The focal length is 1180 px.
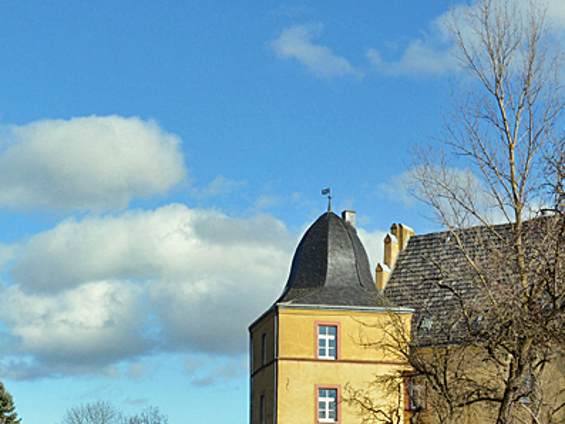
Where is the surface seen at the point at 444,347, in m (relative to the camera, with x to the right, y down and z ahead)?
(4.76, 4.00, 34.49)

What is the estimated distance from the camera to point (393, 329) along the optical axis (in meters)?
39.6

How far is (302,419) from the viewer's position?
4170 centimetres

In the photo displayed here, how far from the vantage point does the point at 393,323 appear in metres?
37.5

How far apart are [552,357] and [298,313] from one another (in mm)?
12754

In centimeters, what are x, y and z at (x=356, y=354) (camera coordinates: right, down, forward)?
(270, 524, 4283)

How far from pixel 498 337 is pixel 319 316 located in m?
13.6

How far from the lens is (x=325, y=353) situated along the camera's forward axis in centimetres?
4254

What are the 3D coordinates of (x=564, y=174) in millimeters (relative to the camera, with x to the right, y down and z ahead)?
(7137, -931, 30132)

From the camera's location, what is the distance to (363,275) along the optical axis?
44585mm

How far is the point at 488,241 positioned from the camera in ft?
102

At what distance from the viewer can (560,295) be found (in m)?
29.5

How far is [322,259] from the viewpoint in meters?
44.0

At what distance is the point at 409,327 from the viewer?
41.8 m
